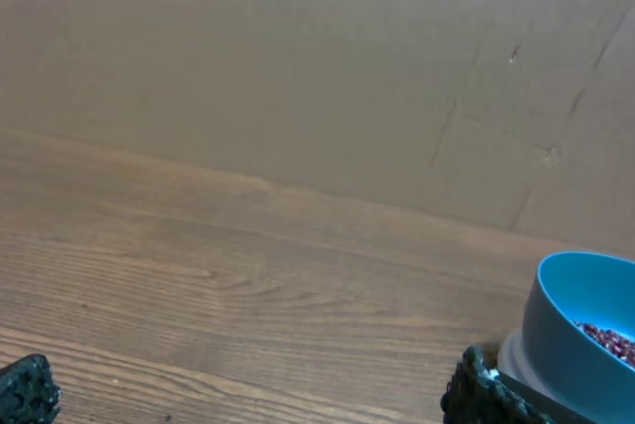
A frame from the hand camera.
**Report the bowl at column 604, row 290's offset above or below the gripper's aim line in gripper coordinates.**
down by 123 mm

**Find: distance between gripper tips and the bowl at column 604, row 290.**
380 mm

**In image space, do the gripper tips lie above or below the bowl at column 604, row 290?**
below

